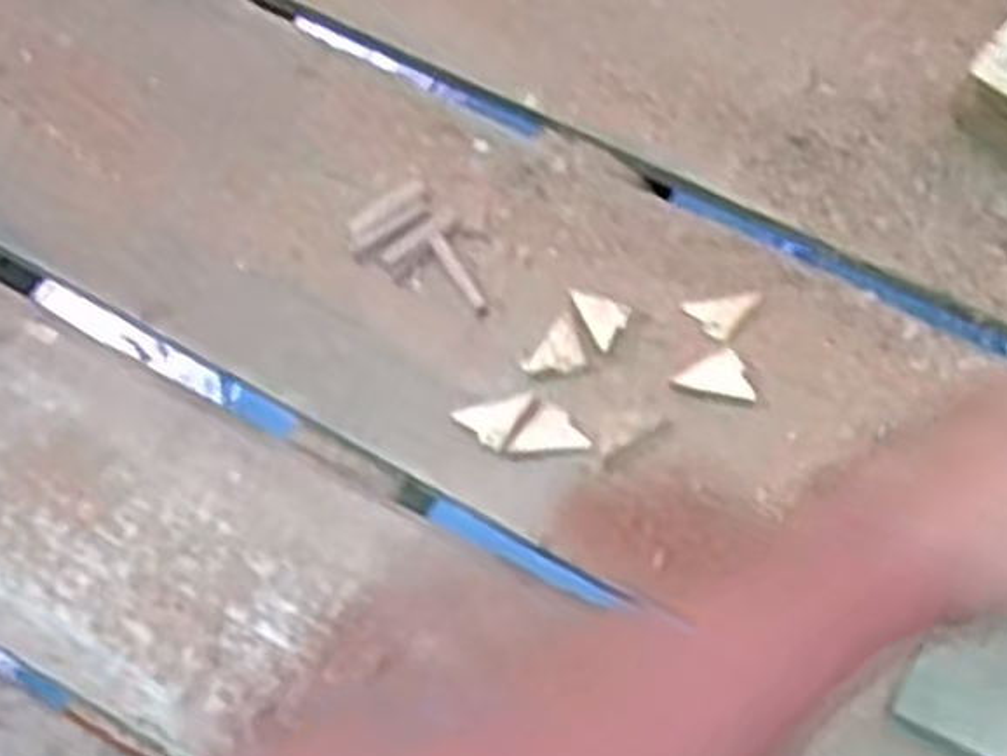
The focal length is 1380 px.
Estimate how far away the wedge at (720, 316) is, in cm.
63.9
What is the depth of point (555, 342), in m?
0.631
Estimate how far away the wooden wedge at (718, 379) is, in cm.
63.0
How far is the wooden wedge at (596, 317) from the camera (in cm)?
62.4
